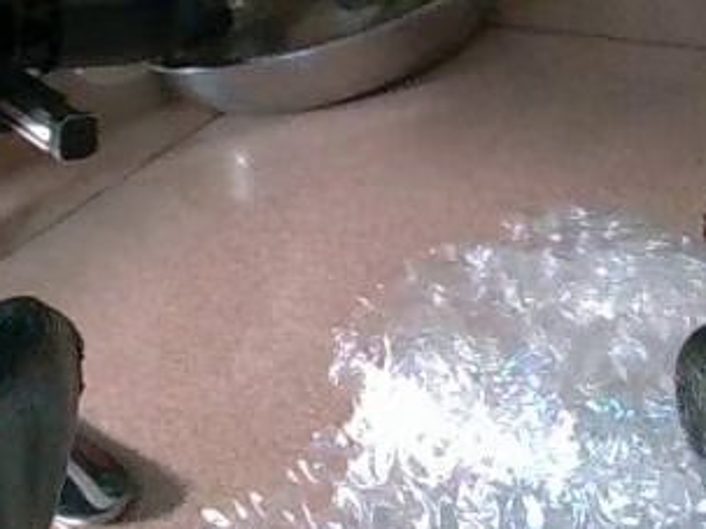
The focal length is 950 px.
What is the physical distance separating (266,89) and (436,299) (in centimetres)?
17.9

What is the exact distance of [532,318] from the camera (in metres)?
0.162

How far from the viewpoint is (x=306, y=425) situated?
0.669 feet

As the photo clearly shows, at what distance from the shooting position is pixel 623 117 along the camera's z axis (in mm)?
276

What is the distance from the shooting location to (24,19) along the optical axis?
0.257 meters

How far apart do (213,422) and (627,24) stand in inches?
8.01

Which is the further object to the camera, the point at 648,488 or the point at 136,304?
the point at 136,304

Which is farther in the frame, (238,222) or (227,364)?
(238,222)

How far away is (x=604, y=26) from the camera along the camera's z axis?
324 mm

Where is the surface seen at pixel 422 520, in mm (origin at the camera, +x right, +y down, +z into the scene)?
(11, 41, 149)

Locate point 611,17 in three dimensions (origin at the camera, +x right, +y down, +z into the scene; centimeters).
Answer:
(8.9, -8.5, 33.0)

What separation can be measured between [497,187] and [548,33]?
9.5 centimetres

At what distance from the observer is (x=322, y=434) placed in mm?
198

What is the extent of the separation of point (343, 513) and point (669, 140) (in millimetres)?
153

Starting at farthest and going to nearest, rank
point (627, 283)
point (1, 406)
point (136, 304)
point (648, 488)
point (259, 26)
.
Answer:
point (259, 26), point (136, 304), point (627, 283), point (648, 488), point (1, 406)

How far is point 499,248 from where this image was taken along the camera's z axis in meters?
0.165

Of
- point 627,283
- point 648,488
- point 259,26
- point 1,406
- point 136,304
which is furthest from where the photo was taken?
point 259,26

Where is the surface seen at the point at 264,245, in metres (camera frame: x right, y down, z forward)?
(-0.026, -0.005, 0.268)

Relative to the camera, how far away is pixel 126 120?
0.364 m

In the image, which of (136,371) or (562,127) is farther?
(562,127)

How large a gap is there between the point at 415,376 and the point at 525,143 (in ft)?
0.434

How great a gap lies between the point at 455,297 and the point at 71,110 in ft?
0.423

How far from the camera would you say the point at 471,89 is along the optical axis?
1.025 feet
